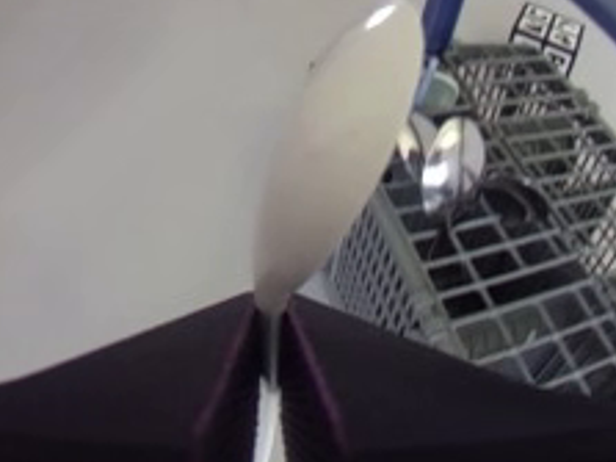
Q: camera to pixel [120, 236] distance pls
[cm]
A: 38.6 cm.
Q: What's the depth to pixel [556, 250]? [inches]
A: 9.8 in.
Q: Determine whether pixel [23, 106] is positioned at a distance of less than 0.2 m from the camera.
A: No.
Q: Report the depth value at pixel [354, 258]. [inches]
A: 11.9 in.
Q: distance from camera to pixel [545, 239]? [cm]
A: 25.1 cm.
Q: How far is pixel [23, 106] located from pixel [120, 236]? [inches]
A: 6.4 in.
